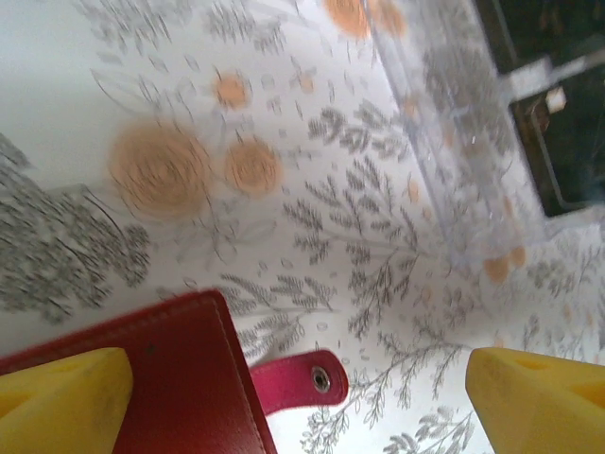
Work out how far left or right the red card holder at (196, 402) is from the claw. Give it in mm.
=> left: 38 millimeters
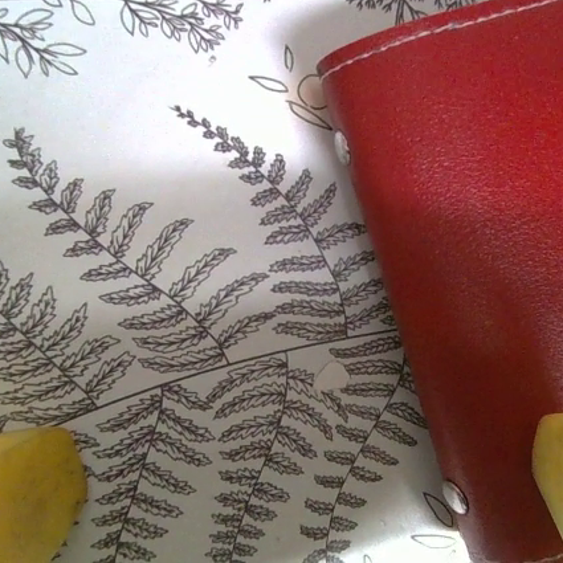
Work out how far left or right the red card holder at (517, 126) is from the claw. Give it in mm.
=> right: 37 millimeters
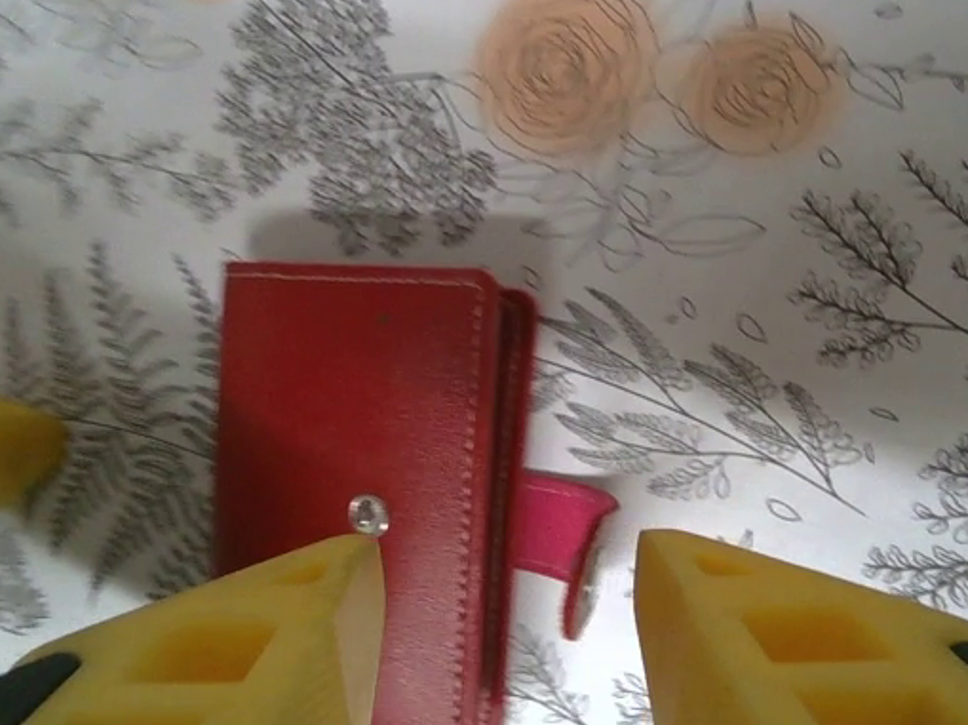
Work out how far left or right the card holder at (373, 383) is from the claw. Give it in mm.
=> left: 27 millimeters
